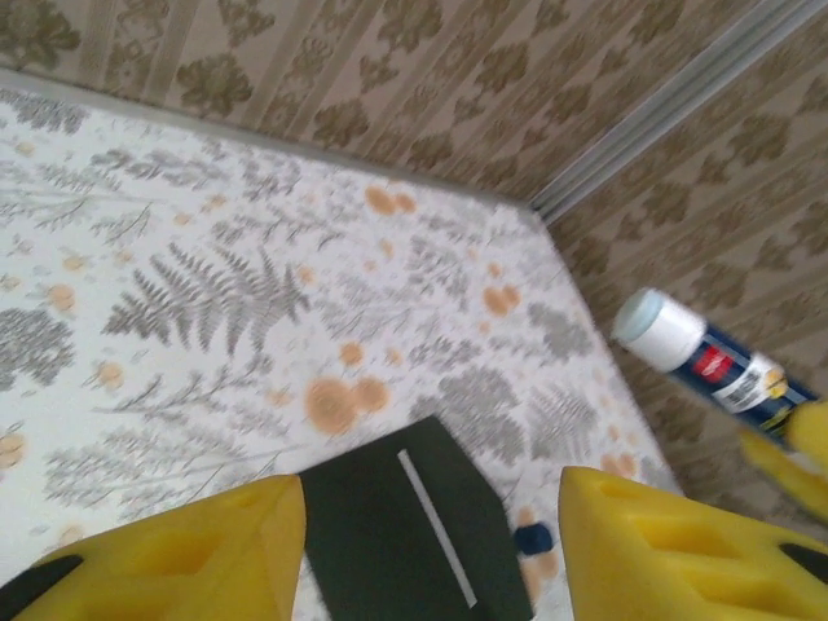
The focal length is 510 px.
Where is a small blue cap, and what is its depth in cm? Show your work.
Pixel: (534, 538)
Opposite edges: (515, 543), (551, 535)
Span in pixels = sqrt((551 - 515)**2 + (543 - 535)**2) = 37 px
Real span ~ 3.1 cm
Depth = focal length * real span / span in pixels = 510 * 3.1 / 37 = 42.7 cm
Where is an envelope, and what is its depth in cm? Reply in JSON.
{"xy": [388, 531], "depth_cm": 36.7}
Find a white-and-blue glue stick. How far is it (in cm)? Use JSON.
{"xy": [705, 362], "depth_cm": 17.5}
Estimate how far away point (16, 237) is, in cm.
31.4
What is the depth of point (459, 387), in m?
0.50
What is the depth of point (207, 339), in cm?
35.9
